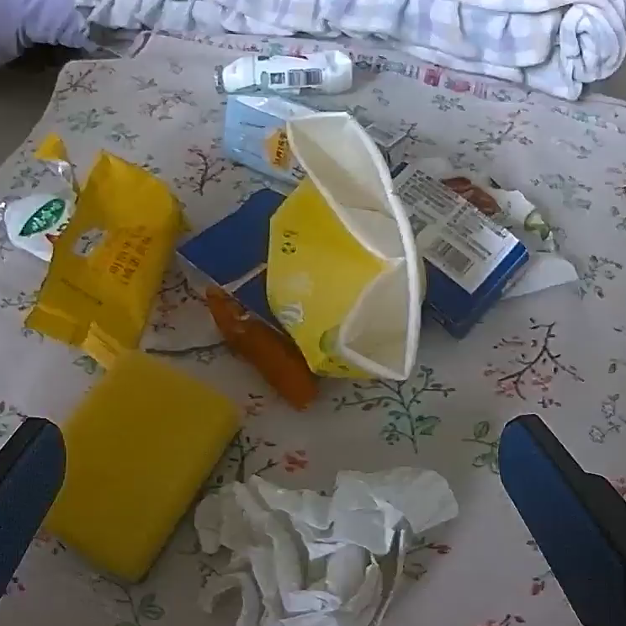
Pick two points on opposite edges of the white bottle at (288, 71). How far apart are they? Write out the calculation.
Physical size ≈ 11.5 cm
Edges: (215, 73), (352, 71)
Size in the image = sqrt((352 - 215)^2 + (73 - 71)^2) = 137 px
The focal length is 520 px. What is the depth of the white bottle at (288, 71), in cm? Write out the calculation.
Depth = focal length * physical size / size in the image = 520 * 11.5 / 137 = 43.6 cm
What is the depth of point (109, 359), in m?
0.232
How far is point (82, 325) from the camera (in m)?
0.232
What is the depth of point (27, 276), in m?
0.292
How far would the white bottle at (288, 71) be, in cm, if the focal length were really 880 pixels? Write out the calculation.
Depth = focal length * physical size / size in the image = 880 * 11.5 / 137 = 73.9 cm
